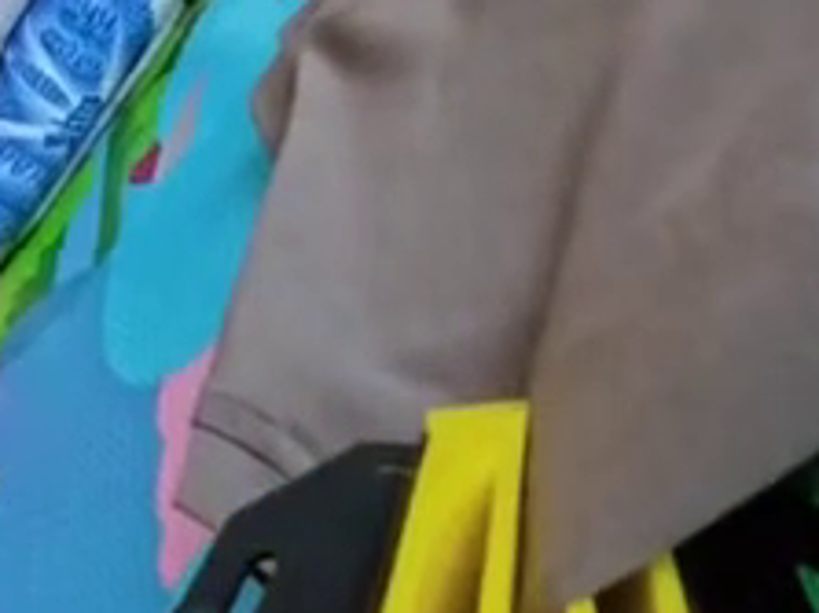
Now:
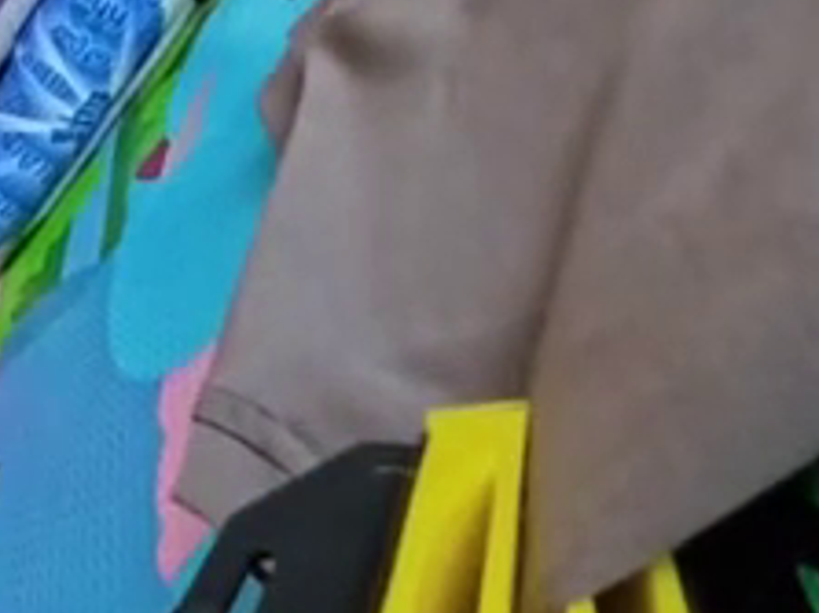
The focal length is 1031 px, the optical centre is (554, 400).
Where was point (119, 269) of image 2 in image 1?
[114, 274]
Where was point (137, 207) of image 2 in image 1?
[131, 211]
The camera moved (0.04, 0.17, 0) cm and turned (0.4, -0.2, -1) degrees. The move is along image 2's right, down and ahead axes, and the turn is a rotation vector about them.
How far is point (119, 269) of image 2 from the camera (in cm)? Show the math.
Match in image 1: (114, 274)
Lens distortion: too large to triangulate
Depth by eye ≈ 50.4 cm
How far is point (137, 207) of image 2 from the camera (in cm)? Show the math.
Match in image 1: (131, 211)
Lens distortion: too large to triangulate
Depth by eye ≈ 53.5 cm
